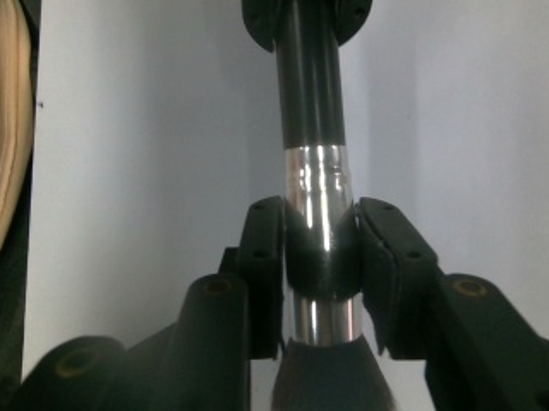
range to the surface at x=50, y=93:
0.16 m.
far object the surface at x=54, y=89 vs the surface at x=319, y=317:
The surface at x=54, y=89.
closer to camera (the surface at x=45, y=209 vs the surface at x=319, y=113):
The surface at x=319, y=113.
